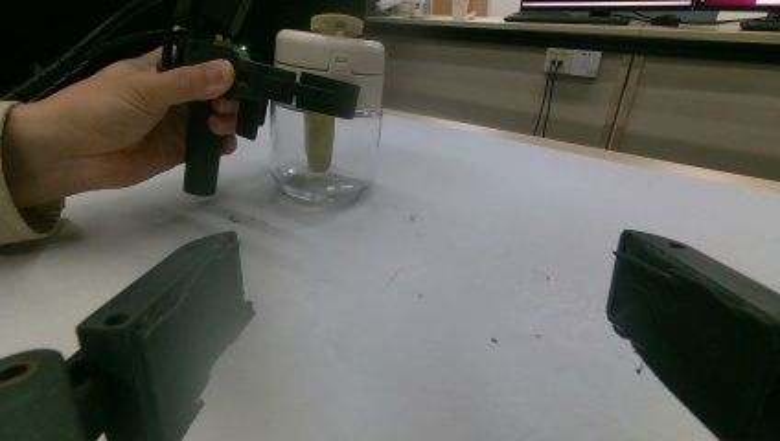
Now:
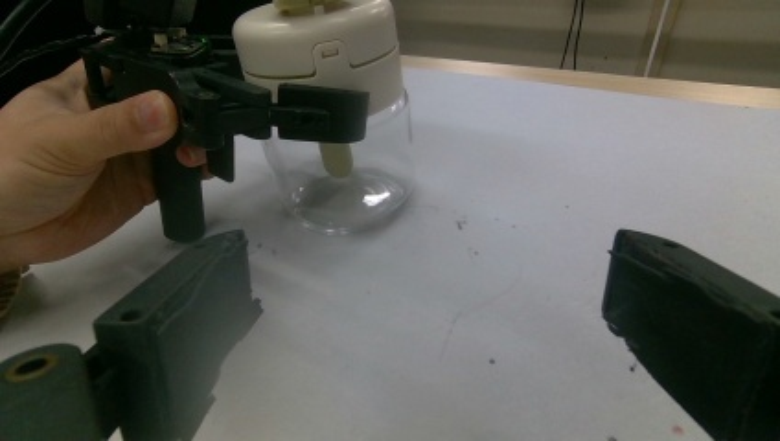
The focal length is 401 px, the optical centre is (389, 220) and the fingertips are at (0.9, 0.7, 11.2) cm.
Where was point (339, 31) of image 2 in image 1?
[349, 48]
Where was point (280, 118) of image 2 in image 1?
[300, 90]
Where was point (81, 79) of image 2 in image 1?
[154, 62]
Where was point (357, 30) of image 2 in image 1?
[361, 52]
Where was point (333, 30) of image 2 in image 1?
[346, 47]
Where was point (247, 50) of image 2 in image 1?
[283, 48]
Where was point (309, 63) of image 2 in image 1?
[326, 62]
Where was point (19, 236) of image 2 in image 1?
[93, 157]
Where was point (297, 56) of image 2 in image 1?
[318, 55]
